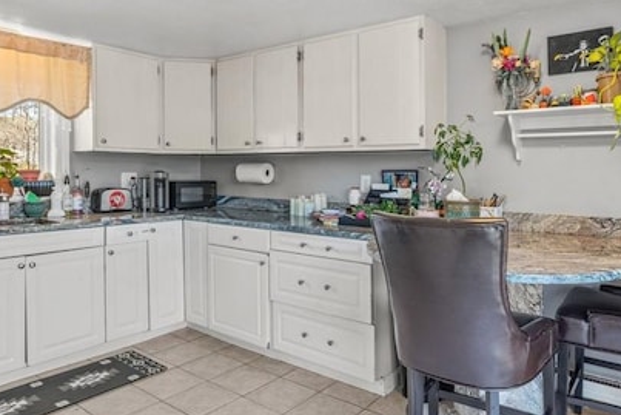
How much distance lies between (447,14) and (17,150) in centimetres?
304

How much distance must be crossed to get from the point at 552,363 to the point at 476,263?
26.6 inches

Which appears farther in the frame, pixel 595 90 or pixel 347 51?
pixel 347 51

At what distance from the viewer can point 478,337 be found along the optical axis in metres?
1.51

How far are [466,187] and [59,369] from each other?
107 inches

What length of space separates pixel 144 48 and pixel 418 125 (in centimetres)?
214

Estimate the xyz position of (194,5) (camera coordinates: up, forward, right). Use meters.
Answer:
(1.11, 2.72, -0.63)

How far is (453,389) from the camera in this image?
2.14m

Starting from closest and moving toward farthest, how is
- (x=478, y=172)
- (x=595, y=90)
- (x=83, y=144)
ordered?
(x=595, y=90), (x=478, y=172), (x=83, y=144)

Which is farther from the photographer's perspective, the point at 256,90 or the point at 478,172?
the point at 256,90

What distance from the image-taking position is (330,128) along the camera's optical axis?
10.6 ft

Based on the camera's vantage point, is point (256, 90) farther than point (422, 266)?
Yes

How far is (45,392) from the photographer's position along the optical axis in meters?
2.74

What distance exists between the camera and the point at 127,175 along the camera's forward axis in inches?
158

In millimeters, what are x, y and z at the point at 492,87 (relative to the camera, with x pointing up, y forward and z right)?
(708, 2826, 1074)

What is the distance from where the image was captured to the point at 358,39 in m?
3.06

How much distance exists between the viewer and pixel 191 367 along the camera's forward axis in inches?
120

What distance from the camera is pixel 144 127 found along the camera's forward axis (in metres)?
3.76

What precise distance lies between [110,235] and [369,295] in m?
1.77

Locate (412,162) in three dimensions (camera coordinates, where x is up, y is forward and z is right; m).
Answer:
(0.29, 3.17, 0.67)

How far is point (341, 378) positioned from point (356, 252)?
0.77 meters

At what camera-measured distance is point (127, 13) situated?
2.85m

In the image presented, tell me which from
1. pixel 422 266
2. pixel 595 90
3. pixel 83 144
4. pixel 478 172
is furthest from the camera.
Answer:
pixel 83 144
